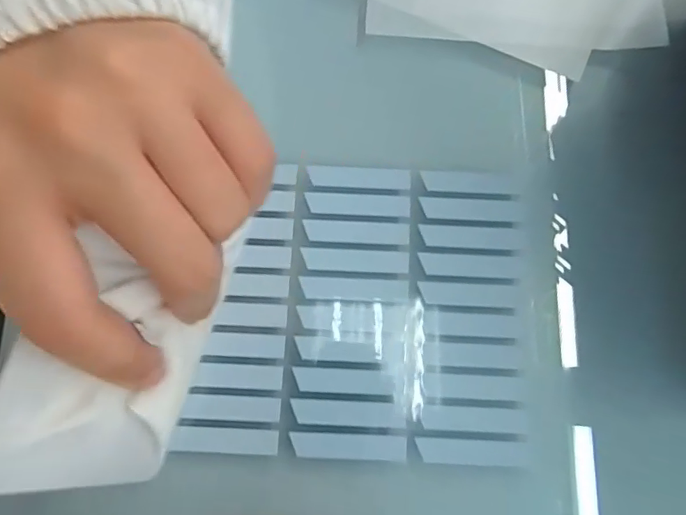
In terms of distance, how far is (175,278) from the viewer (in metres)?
0.135

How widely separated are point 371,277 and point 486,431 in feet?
0.235

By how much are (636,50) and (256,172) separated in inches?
7.18

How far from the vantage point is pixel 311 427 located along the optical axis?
0.188 metres

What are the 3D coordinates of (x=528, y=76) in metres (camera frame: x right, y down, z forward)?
(0.081, -0.079, 0.222)

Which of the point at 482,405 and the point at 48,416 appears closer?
the point at 48,416

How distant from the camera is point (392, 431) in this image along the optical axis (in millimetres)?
188

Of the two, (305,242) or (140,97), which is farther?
(305,242)

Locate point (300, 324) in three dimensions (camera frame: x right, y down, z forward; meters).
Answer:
(-0.016, 0.026, 0.197)

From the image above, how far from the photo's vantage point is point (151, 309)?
0.157 metres

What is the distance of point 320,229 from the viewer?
8.05 inches

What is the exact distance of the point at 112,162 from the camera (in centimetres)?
12.2

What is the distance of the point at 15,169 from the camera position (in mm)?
118

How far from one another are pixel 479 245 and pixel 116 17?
14.7 centimetres

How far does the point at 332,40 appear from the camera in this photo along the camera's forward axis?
0.744 feet

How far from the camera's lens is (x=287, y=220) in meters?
0.205

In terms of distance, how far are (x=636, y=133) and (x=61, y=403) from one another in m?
0.243

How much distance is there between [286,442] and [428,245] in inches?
3.67

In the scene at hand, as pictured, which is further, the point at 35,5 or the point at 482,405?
the point at 482,405

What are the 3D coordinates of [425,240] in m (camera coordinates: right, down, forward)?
(0.033, -0.007, 0.204)

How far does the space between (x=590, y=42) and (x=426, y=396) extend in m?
0.169
